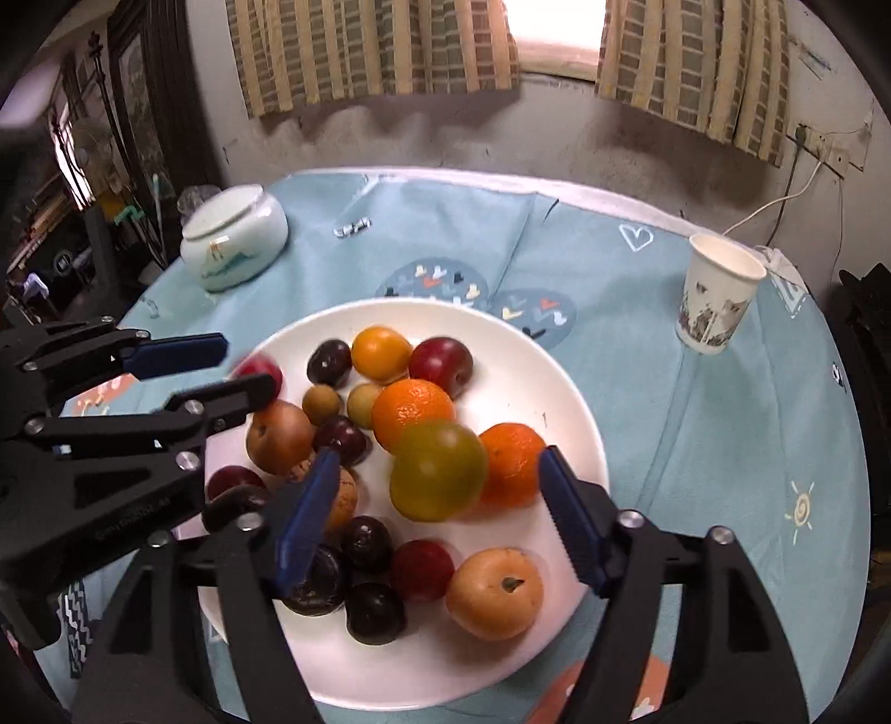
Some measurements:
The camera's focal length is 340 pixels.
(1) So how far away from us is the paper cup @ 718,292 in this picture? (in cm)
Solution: ~18.3 centimeters
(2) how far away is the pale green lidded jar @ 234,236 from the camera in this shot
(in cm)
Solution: ~28.5 centimeters
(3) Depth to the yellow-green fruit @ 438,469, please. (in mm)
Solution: ~137 millimeters
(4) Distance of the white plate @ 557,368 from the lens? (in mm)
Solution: ~194 millimeters
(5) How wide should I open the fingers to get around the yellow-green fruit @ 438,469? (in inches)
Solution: ~1.8 inches
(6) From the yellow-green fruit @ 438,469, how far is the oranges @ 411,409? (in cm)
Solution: ~4.2 centimeters
